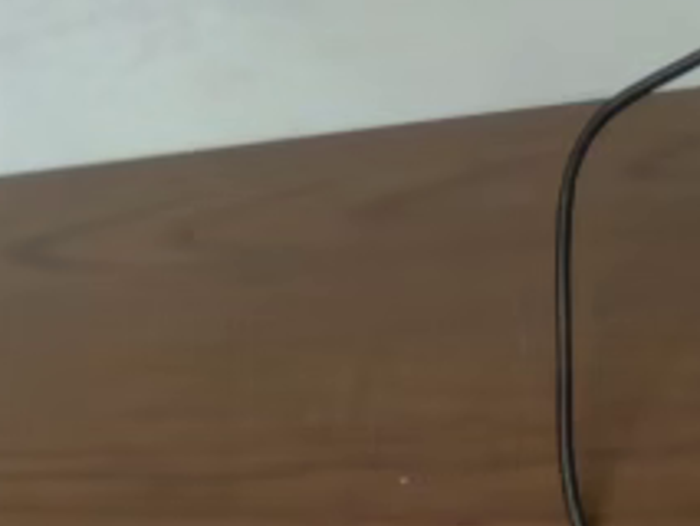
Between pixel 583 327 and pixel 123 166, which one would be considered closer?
pixel 583 327

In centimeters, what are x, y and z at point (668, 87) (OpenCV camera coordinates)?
(18.7, -10.3, 60.8)

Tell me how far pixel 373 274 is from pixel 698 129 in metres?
0.196

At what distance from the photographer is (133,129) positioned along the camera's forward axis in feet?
2.228

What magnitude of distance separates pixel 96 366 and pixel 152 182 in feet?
0.632

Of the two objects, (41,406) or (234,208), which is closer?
(41,406)

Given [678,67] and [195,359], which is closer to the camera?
[195,359]

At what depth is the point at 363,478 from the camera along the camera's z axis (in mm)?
379

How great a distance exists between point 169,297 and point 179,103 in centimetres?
17.8

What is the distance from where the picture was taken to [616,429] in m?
0.368

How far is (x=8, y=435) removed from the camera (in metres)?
0.457

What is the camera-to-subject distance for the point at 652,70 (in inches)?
23.61

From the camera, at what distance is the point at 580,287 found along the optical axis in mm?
451

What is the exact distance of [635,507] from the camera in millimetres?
334

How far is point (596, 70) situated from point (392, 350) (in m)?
0.251

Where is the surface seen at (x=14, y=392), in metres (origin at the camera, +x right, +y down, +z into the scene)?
(-0.142, 0.056, 0.484)

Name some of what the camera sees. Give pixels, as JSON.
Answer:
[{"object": "cable", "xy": [566, 415]}]

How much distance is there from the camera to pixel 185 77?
2.149 ft
